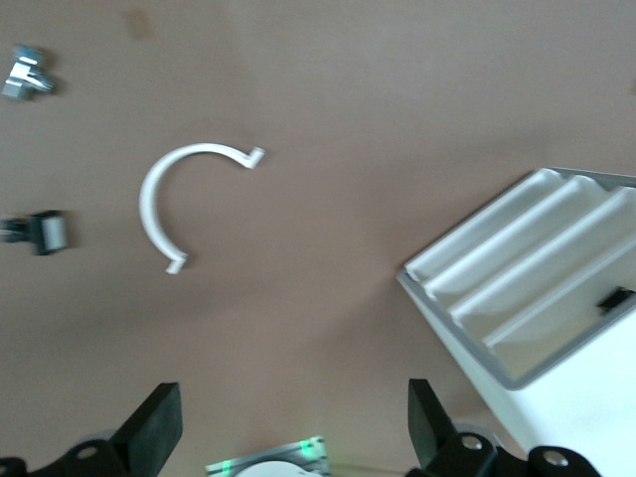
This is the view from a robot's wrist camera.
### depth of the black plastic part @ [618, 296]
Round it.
around 38 centimetres

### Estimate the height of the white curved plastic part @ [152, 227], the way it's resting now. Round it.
around 2 centimetres

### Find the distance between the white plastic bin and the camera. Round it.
around 45 centimetres

